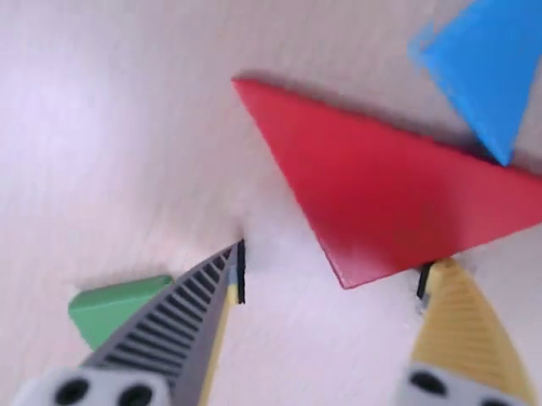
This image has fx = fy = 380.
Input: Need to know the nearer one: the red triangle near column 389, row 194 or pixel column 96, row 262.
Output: The red triangle near column 389, row 194.
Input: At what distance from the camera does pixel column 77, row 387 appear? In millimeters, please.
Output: 70 millimeters.
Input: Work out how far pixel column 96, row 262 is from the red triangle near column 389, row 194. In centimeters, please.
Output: 10.2 centimeters.
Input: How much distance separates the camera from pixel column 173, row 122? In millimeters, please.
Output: 113 millimeters.
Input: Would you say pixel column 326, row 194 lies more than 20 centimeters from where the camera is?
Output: No.
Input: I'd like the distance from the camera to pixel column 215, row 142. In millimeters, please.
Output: 113 millimeters.
